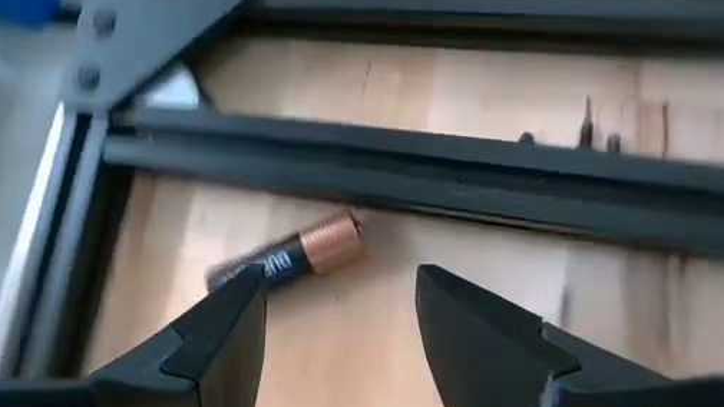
Prompt: From the fingertips, how far forward (along the gripper axis) is the black-and-copper battery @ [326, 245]?
A. 1.3 cm
B. 2.6 cm
C. 0.6 cm
D. 5.2 cm
Response: B

Prompt: Sideways, where's the black-and-copper battery compared to the fingertips?
Response: Left 0.5 cm.

